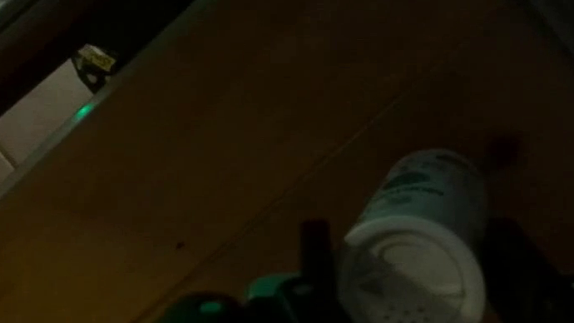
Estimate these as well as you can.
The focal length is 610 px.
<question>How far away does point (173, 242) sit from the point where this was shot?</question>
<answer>Approximately 25.8 centimetres.</answer>
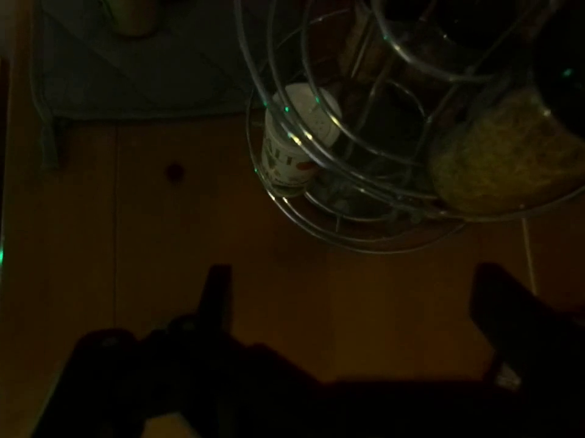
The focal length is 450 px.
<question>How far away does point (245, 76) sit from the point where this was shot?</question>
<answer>Approximately 34.5 centimetres.</answer>
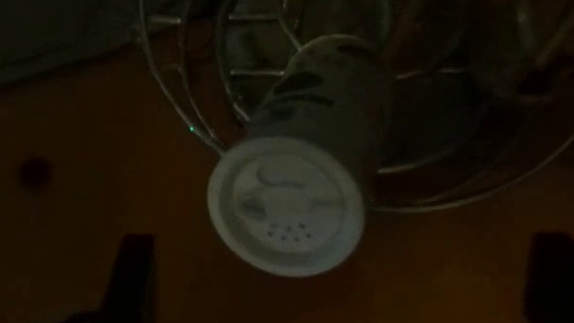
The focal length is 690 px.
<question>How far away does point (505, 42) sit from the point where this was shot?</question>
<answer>Approximately 23.6 centimetres.</answer>
